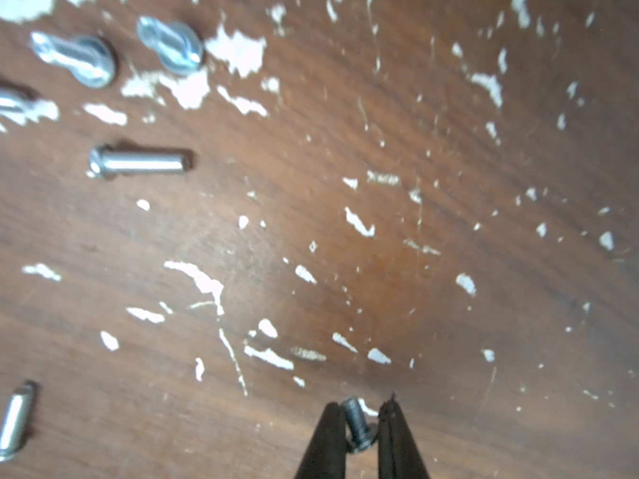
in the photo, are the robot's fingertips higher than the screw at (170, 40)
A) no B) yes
A) no
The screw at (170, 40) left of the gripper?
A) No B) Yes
B) Yes
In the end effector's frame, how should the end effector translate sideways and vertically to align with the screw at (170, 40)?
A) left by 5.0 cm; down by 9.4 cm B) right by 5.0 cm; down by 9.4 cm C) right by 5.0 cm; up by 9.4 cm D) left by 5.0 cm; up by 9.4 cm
D) left by 5.0 cm; up by 9.4 cm
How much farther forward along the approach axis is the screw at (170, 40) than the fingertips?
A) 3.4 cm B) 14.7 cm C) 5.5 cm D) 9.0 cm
A) 3.4 cm
